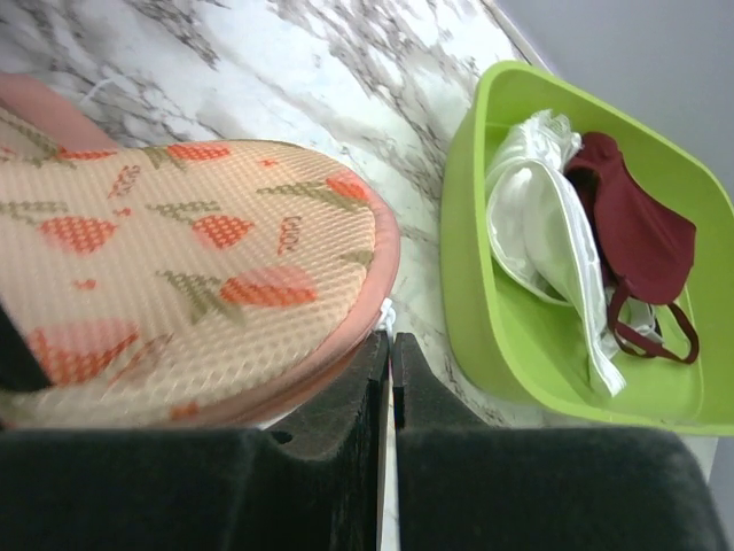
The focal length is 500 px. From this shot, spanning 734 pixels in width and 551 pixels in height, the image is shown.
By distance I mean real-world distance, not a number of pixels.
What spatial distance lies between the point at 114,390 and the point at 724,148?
1.998ft

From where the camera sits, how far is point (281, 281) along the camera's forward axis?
0.457ft

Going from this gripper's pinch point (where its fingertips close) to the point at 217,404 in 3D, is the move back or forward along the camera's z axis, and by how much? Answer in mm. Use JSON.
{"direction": "back", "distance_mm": 36}

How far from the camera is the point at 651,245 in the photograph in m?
0.438

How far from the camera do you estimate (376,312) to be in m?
0.141

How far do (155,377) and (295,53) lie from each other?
0.334 meters

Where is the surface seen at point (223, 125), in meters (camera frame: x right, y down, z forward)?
(-0.094, -0.099, 0.338)

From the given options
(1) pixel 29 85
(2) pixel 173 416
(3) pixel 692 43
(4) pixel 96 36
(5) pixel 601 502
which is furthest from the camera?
(3) pixel 692 43

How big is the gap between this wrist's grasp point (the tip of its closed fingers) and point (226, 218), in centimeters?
6.6

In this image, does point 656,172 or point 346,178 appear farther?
point 656,172

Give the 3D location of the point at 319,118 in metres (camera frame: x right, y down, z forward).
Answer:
(-0.034, -0.117, 0.376)

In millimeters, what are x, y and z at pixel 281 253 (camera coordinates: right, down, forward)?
(-25, -7, 150)

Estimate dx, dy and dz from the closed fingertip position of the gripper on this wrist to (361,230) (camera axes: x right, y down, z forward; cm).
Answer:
(-0.9, -3.4, 1.2)

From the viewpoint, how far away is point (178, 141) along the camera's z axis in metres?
0.319

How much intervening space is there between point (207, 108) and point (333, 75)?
11.0 centimetres

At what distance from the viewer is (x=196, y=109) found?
0.333 metres

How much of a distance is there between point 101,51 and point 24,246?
22.8 centimetres

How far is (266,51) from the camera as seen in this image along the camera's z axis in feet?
1.227

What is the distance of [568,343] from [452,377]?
0.420 feet

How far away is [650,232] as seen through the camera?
0.444 m

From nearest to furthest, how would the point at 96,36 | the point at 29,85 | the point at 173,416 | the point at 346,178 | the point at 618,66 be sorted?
1. the point at 173,416
2. the point at 346,178
3. the point at 29,85
4. the point at 96,36
5. the point at 618,66

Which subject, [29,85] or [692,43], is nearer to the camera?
[29,85]

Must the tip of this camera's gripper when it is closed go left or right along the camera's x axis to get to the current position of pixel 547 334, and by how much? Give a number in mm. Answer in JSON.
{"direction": "right", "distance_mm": 145}

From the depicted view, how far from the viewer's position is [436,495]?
0.031 metres

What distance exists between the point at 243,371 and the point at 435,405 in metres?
0.049

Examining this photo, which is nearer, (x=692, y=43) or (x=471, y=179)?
(x=471, y=179)

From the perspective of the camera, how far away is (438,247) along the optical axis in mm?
388
